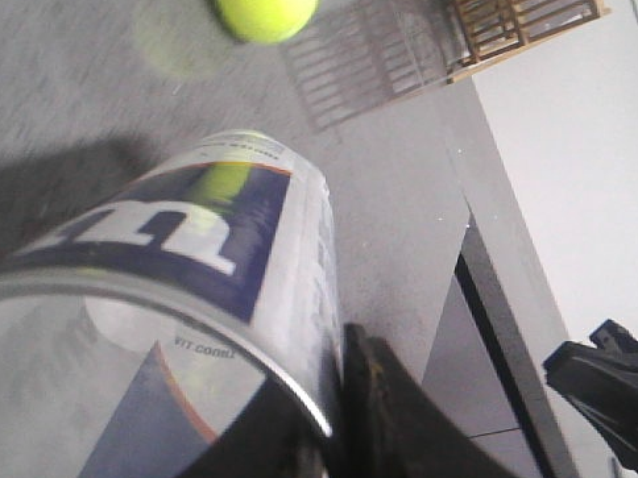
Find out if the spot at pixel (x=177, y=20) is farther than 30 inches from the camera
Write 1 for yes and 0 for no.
0
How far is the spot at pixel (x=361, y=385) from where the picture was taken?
roughly 3.7 inches
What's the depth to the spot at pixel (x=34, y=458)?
roughly 5.2 inches
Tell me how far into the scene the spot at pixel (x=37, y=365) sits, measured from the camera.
roughly 5.5 inches
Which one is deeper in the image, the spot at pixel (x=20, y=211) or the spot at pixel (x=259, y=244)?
the spot at pixel (x=20, y=211)
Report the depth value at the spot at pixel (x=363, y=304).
roughly 18.8 inches
